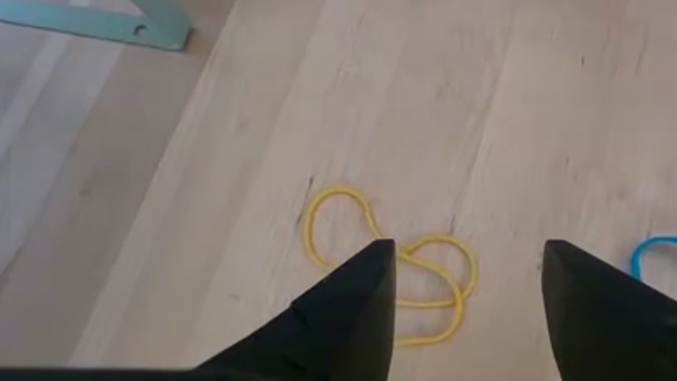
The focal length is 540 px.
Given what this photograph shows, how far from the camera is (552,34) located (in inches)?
9.18

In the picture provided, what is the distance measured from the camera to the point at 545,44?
233 millimetres

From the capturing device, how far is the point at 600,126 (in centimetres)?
21.5

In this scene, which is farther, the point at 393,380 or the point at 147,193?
the point at 147,193

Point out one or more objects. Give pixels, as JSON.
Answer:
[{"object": "yellow rubber band", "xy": [442, 271]}]

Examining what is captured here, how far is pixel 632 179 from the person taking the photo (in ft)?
0.68

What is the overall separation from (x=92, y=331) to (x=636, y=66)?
261 mm

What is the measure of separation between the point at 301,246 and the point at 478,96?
3.99 inches

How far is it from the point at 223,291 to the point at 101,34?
0.15 meters

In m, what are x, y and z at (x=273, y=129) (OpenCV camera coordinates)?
(-0.029, -0.028, 0.255)

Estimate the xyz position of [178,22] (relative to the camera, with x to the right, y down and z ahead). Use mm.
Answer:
(-76, -81, 270)

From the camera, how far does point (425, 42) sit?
0.25 meters

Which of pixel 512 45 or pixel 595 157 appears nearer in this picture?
pixel 595 157

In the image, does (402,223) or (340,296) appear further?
(402,223)

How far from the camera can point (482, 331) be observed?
0.673ft

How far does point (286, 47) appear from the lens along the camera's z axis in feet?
0.87

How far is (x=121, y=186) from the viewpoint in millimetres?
266

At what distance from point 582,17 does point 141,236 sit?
0.22 meters
